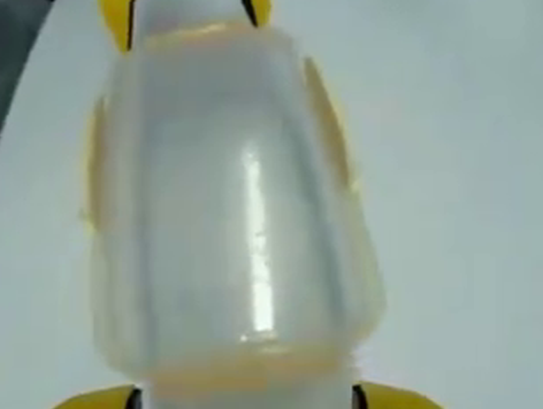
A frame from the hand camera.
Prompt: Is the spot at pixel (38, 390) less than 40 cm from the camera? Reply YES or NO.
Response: YES

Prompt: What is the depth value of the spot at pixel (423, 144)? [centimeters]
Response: Roughly 25.0 cm

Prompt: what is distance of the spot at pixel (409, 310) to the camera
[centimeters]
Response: Roughly 19.7 cm

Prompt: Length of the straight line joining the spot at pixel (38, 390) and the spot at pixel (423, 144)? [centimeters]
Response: Roughly 30.1 cm

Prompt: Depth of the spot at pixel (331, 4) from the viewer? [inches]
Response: Roughly 13.0 in

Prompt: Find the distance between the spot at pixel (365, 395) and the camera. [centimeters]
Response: Roughly 9.1 cm

